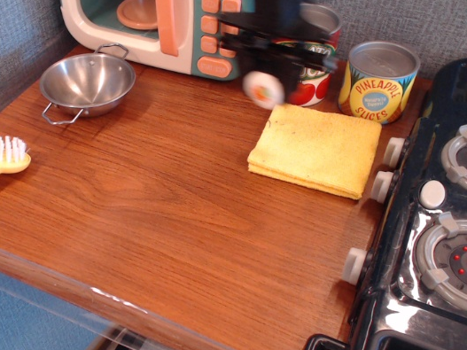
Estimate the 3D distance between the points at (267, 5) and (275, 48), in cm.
4.2
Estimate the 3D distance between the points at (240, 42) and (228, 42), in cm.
1.8
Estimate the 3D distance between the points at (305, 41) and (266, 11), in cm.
3.8
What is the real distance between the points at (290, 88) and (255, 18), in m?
0.064
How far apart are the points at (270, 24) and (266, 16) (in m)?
0.007
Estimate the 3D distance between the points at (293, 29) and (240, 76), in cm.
6.3
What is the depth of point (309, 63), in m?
0.429
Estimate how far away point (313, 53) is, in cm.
43.1
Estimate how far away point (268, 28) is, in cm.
42.3
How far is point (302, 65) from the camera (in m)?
0.425
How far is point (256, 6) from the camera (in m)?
0.416
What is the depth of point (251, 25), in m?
0.437
